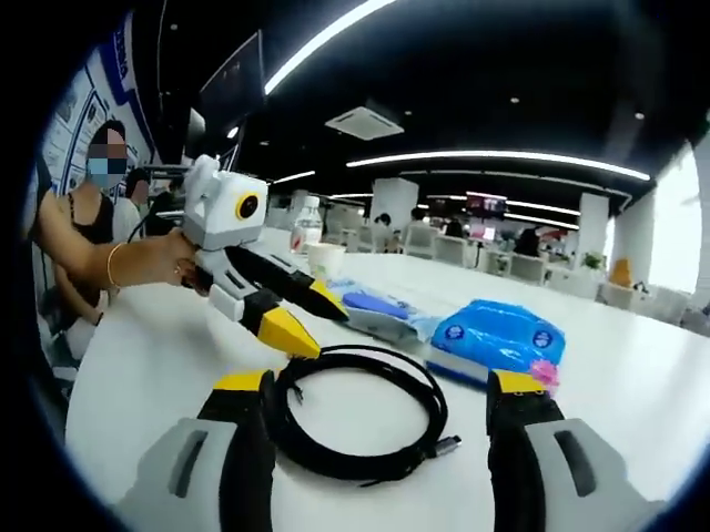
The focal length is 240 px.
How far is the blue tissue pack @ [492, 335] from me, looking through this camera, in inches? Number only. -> 7.7
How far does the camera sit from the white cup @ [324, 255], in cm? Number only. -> 41.3
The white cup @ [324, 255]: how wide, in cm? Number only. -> 6.1
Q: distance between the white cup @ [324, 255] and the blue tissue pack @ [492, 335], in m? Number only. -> 0.308
